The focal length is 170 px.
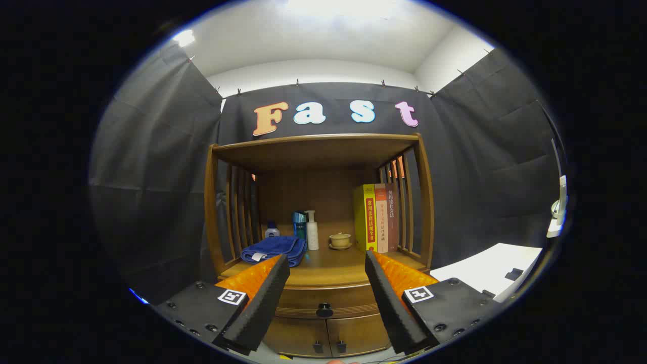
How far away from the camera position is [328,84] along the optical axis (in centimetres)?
117.3

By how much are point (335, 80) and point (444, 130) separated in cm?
114.5

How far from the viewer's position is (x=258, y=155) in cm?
46.8

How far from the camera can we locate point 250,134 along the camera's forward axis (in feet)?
3.526

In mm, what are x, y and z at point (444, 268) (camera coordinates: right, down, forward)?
(516, 404, 511)

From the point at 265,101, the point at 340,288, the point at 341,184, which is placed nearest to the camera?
the point at 340,288

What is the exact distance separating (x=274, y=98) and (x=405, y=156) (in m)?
1.188

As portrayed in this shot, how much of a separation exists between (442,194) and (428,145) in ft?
1.538

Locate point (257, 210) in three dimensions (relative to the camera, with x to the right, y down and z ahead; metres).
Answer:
(-0.311, 0.109, 0.684)

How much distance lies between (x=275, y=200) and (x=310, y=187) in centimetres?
16.9

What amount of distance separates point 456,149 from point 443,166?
0.280 meters

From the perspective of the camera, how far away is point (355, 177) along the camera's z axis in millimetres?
740

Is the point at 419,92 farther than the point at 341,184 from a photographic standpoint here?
Yes

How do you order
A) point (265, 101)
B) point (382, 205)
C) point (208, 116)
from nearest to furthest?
1. point (382, 205)
2. point (208, 116)
3. point (265, 101)

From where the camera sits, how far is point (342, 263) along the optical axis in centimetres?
48.4

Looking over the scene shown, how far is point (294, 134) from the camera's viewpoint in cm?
108.3

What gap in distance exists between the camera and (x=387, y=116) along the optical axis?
114.6 cm

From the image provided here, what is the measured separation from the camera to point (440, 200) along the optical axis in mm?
1056

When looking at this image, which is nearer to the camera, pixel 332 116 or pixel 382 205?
pixel 382 205

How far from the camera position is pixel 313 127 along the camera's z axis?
1.096 meters

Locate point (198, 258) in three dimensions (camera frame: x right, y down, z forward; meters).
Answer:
(-0.763, 0.473, 0.661)

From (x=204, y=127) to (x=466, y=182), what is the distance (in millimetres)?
2103
